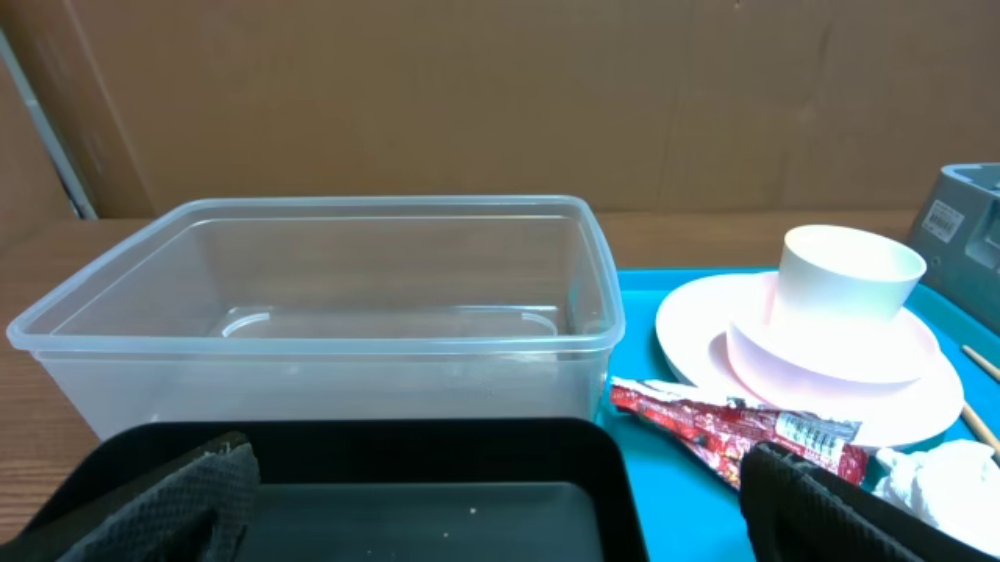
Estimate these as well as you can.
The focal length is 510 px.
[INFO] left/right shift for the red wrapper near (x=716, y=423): 12 cm right
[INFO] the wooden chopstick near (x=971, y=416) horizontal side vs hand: Right
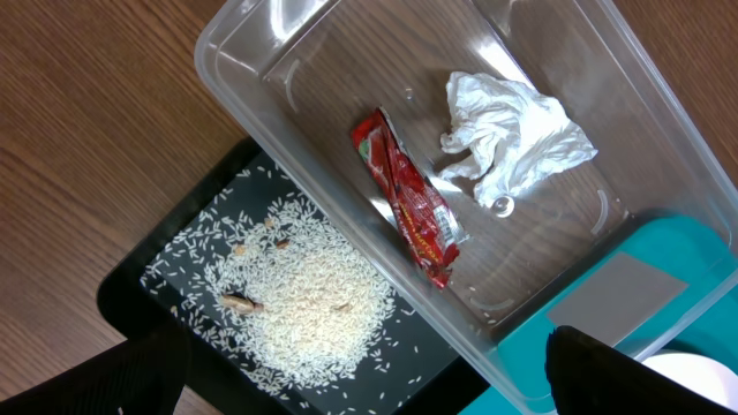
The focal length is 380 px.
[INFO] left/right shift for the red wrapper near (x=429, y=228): 5 cm right
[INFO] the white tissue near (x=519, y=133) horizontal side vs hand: Right
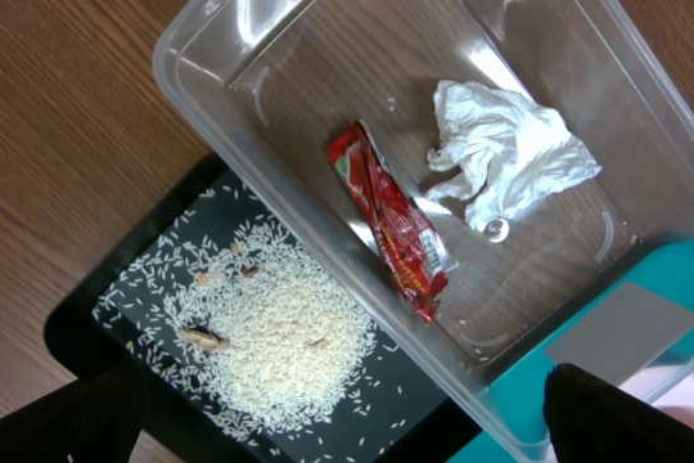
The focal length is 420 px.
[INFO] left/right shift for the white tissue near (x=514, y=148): 10 cm right
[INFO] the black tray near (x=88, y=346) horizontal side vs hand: Left
